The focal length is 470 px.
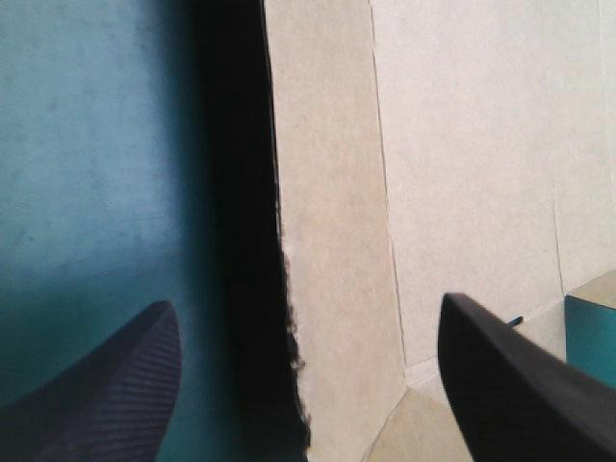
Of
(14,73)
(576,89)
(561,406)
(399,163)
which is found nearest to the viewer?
(561,406)

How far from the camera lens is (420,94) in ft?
0.874

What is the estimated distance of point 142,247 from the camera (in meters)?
0.165

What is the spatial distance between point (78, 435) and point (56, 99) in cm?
11.2

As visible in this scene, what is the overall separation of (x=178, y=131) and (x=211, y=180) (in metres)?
0.022

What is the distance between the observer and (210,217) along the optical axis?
0.180 metres

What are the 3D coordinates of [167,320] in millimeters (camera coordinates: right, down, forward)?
(-31, 26, 109)

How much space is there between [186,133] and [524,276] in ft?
0.859

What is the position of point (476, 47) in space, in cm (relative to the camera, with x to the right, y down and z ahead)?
(11.0, -10.1, 30.4)

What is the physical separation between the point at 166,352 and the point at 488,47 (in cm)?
29.0

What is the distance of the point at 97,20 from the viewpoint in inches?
6.24

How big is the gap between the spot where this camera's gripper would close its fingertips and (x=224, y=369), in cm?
7.6

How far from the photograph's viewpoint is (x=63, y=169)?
15.0cm

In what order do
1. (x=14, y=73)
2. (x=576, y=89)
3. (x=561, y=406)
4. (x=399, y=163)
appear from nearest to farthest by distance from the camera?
(x=561, y=406)
(x=14, y=73)
(x=399, y=163)
(x=576, y=89)

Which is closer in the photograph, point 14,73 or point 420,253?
point 14,73

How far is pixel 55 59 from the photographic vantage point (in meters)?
0.150

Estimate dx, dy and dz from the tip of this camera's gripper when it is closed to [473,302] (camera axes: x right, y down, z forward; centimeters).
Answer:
(3.8, -0.9, -0.9)

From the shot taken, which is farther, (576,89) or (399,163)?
(576,89)

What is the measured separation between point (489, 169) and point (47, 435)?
0.963 ft

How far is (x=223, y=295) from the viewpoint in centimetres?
18.3

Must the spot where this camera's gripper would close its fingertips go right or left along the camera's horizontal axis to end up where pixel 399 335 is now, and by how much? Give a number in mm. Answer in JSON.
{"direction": "right", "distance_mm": 48}

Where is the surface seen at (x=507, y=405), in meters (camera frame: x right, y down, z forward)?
(0.036, 0.035, 0.085)

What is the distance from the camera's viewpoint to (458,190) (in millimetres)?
286

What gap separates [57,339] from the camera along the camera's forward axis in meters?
0.148

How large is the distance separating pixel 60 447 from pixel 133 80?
129mm

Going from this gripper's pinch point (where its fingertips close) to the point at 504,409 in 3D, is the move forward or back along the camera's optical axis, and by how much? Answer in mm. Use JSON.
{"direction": "back", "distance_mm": 34}

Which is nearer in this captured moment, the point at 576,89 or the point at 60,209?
the point at 60,209
